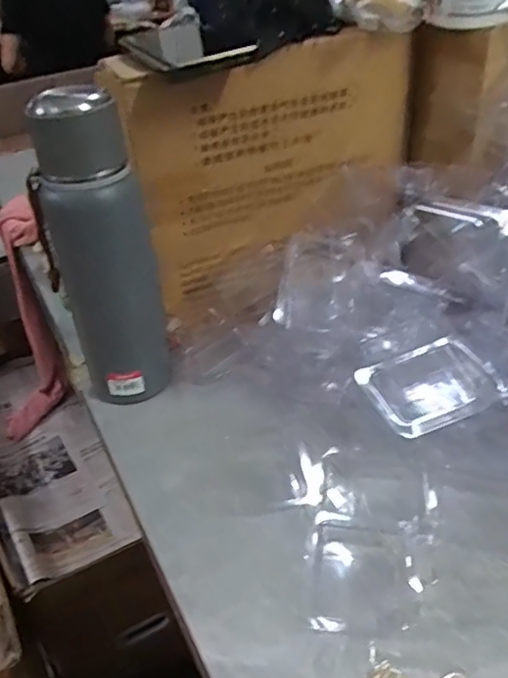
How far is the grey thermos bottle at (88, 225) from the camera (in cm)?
50.9
